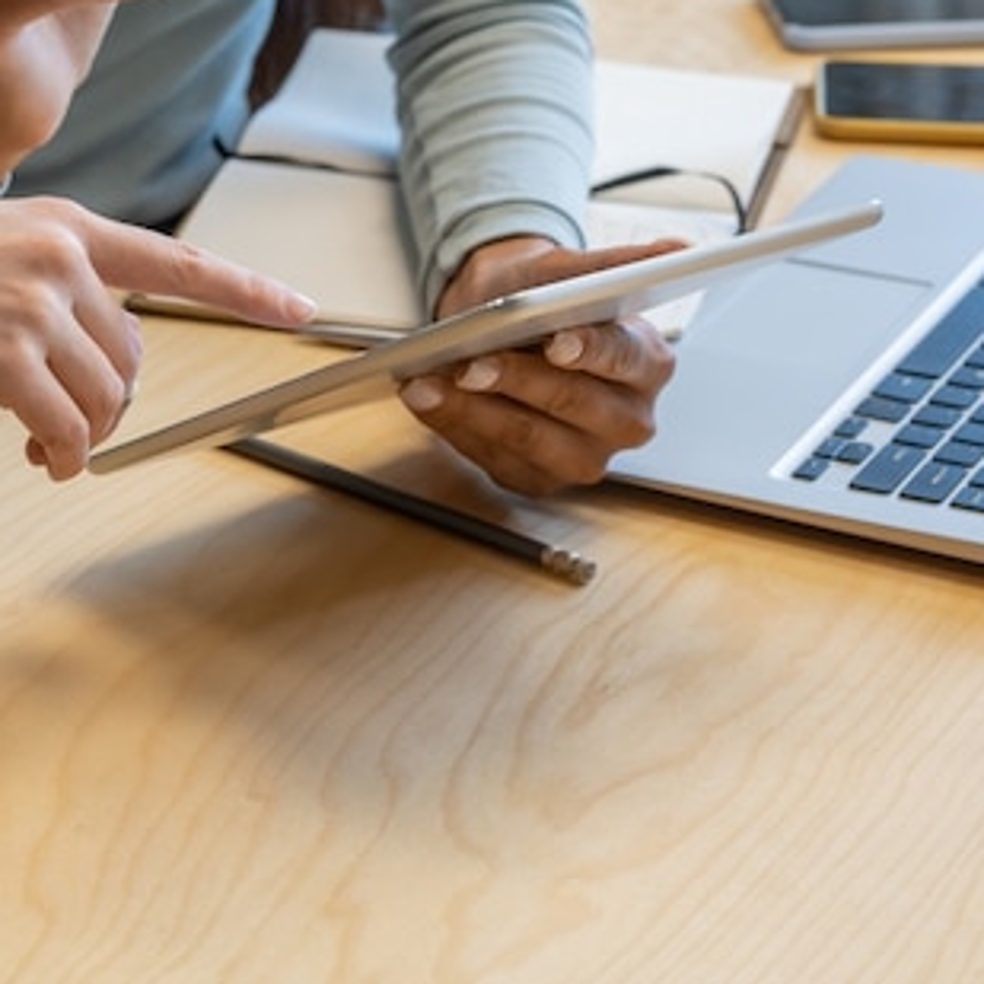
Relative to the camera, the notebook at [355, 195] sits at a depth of 152 centimetres.
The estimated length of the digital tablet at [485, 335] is 24 centimetres.
